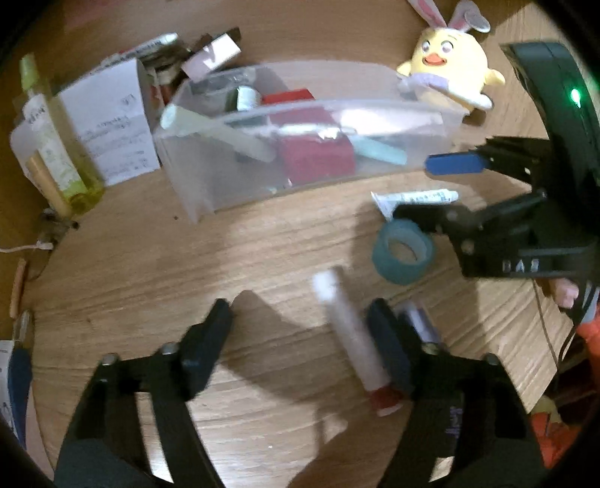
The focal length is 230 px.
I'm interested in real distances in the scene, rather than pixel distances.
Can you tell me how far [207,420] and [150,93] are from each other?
30.1 cm

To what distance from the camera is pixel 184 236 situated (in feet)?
0.52

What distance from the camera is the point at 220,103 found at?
0.745 ft

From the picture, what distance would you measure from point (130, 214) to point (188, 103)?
0.12 m

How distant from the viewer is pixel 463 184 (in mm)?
194

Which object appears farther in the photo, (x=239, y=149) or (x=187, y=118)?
(x=239, y=149)

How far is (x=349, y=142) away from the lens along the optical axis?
0.505ft

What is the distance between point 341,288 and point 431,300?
0.06 m

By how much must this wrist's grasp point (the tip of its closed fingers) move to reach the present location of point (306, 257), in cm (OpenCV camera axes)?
(0.5, -2.6, 1.6)

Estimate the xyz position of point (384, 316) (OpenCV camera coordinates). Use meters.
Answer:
(0.037, 0.032, 0.093)

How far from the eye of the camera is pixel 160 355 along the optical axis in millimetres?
65

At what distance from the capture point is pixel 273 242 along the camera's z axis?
15.4 centimetres

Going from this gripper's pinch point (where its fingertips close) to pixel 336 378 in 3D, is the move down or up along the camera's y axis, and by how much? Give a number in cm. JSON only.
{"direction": "down", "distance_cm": 3.5}

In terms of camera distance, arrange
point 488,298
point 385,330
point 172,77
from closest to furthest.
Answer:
1. point 385,330
2. point 488,298
3. point 172,77

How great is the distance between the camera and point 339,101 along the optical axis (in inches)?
4.88

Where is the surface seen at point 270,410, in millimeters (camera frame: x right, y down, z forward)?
(-15, 84, 93)

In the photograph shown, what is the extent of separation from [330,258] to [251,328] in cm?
6.5

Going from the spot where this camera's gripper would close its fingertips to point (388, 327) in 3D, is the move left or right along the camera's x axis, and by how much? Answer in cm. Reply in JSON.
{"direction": "right", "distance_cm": 3.7}

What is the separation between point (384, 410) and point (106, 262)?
22.2 cm

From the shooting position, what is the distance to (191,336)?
8.0 centimetres

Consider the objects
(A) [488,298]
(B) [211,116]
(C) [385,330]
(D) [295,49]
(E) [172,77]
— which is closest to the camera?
(C) [385,330]

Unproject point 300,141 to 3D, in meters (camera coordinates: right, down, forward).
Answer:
(0.001, -0.067, 0.142)

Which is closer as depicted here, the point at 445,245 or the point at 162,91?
the point at 445,245

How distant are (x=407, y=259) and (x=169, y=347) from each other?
0.475ft

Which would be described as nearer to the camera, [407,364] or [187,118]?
[407,364]

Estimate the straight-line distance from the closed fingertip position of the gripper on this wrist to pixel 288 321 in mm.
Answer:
13

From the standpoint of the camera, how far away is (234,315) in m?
0.12
